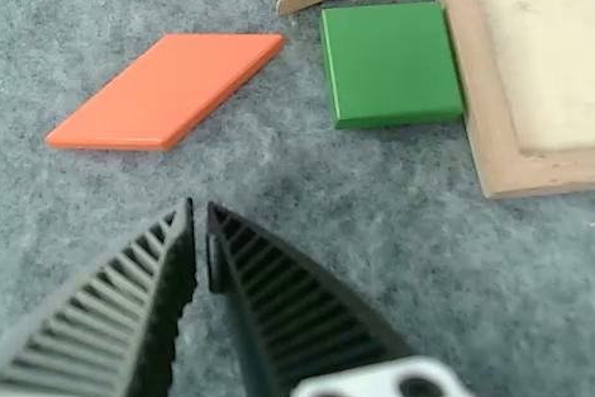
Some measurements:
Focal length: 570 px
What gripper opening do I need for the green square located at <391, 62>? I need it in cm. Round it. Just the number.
3
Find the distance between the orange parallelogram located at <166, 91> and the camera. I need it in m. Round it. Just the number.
0.16
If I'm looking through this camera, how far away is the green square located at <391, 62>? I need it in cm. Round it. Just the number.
15
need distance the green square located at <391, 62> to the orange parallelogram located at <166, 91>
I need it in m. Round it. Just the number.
0.06
